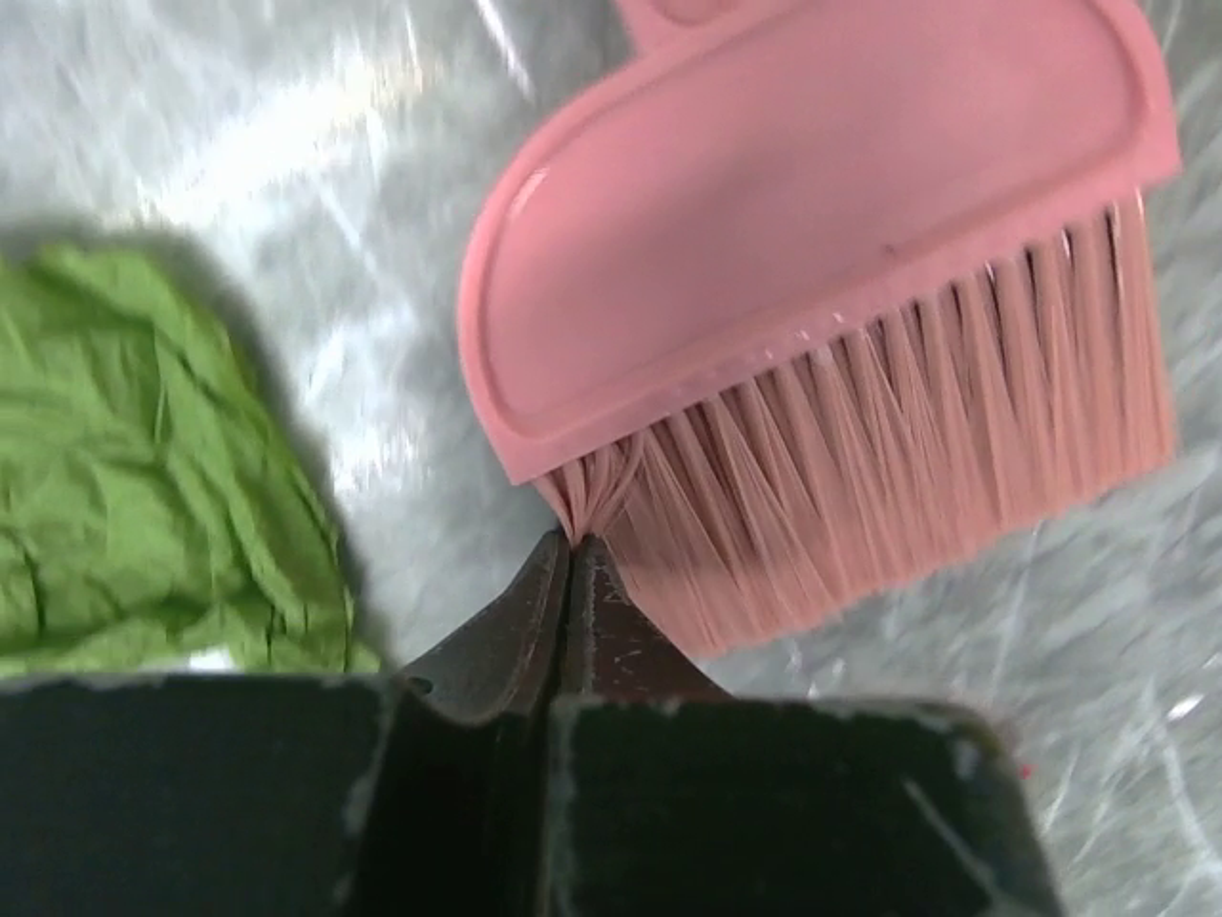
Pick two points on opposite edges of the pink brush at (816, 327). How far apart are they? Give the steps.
Actual span ≈ 12.6 cm
Endpoints: (459, 327), (1156, 327)
Apparent span = 1156 - 459 = 697 px
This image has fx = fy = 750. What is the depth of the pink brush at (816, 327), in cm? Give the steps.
Depth = focal length * actual span / apparent span = 750 * 12.6 / 697 = 13.6 cm
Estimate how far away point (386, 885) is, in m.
0.035
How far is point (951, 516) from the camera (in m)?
0.148
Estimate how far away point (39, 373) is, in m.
0.114
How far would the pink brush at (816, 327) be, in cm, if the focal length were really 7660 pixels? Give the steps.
Depth = focal length * actual span / apparent span = 7660 * 12.6 / 697 = 138.5 cm
